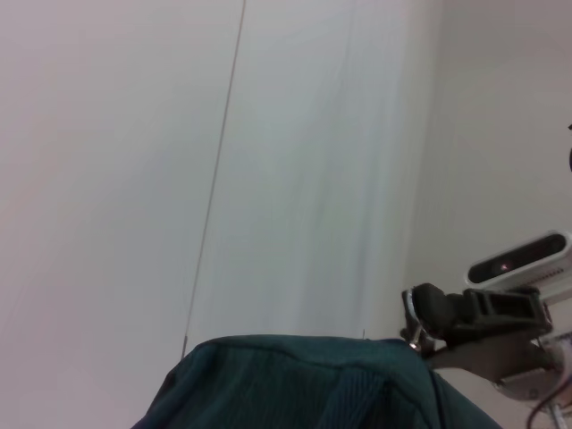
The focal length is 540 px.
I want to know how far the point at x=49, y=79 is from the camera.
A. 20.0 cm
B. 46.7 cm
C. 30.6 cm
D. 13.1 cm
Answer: B
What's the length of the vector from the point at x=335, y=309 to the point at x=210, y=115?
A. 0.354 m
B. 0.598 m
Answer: B
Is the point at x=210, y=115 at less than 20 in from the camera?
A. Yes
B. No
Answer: B
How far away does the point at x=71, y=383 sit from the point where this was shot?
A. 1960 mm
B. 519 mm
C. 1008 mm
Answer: B
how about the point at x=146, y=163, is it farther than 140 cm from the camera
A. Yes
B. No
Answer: B
